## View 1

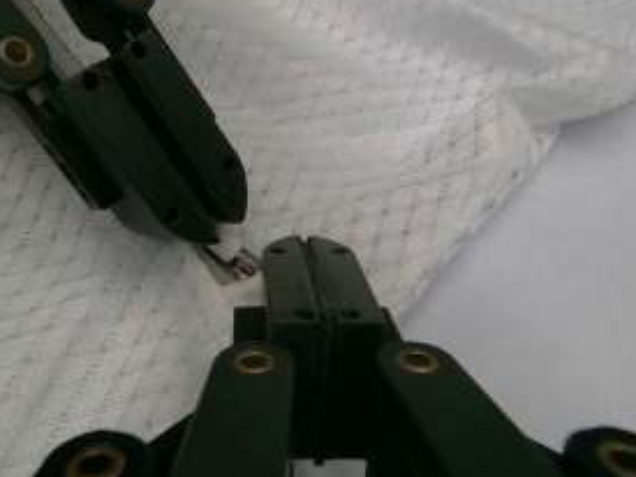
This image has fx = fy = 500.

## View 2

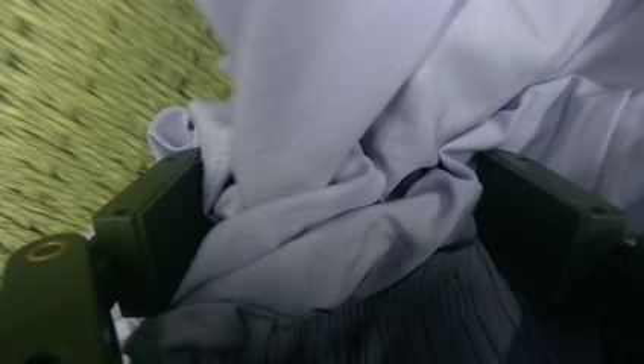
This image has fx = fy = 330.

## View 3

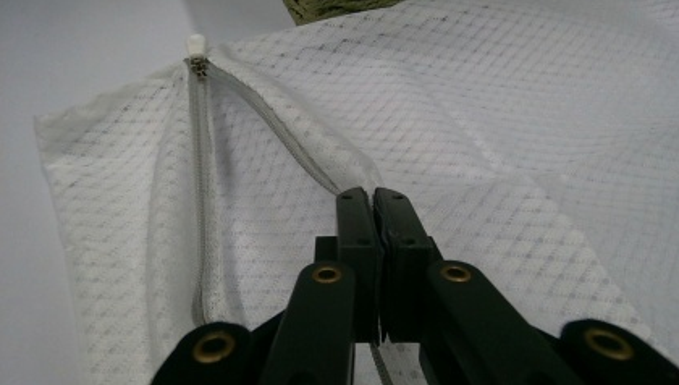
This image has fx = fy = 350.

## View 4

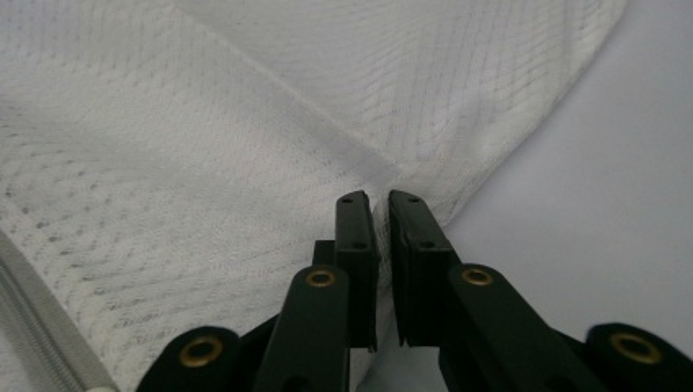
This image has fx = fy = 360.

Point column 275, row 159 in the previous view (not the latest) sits 16 centimeters from the camera.
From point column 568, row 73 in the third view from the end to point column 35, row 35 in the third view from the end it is 18 centimeters.
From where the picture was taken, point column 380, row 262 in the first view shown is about 12 centimeters away.
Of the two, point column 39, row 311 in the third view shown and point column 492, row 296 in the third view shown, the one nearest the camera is point column 492, row 296 in the third view shown.
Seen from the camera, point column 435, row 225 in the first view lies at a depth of 13 centimeters.
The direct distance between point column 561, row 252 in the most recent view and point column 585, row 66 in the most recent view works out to 9 centimeters.
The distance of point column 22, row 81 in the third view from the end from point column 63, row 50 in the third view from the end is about 2 centimeters.
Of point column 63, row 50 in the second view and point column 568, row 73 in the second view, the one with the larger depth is point column 63, row 50 in the second view.
